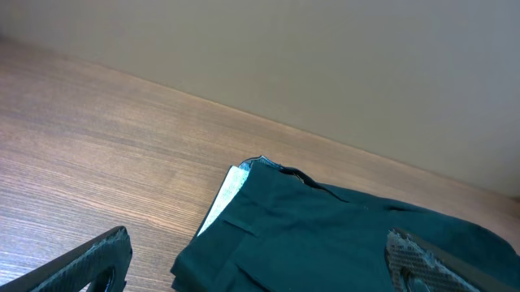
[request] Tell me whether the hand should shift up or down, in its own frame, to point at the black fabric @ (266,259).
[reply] down
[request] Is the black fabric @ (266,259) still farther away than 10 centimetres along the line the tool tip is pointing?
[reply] yep
